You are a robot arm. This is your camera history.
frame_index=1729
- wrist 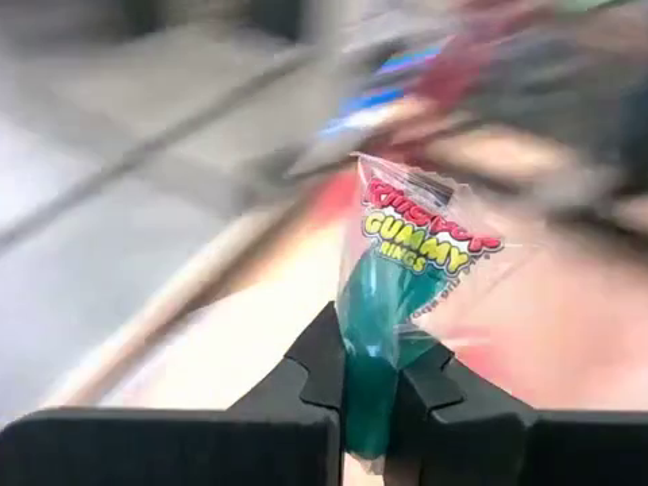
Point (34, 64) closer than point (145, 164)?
no
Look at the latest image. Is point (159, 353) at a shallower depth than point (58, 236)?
yes
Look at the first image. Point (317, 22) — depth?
3.27 m
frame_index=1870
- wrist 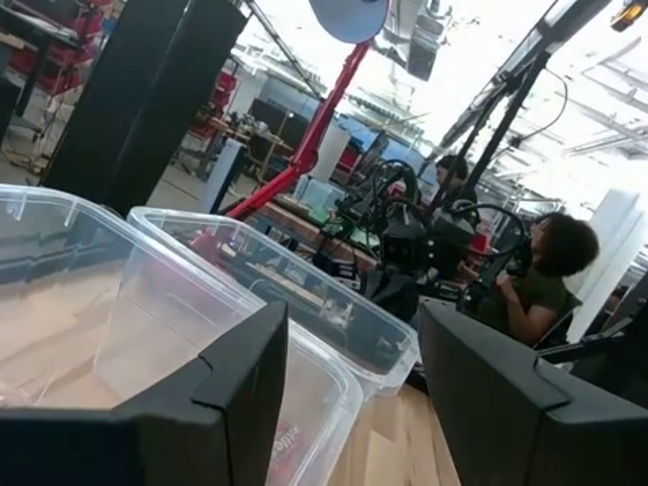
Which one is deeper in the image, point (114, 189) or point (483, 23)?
point (483, 23)
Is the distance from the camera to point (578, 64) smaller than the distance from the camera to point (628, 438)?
no
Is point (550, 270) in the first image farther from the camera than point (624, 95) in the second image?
no
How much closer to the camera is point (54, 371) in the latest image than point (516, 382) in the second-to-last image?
0.10 m
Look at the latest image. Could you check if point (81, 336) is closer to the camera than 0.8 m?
yes
